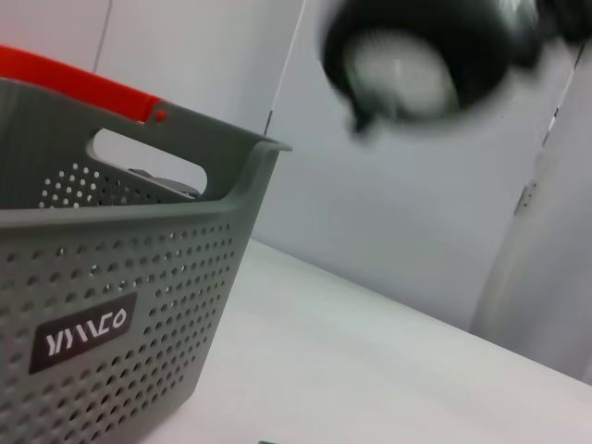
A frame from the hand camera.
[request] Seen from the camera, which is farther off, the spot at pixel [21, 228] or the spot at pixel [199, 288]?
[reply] The spot at pixel [199, 288] is farther.
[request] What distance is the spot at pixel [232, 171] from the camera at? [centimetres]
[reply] Somewhere near 40.6 centimeters.
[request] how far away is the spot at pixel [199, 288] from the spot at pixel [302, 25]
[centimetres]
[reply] Close to 62.6 centimeters.
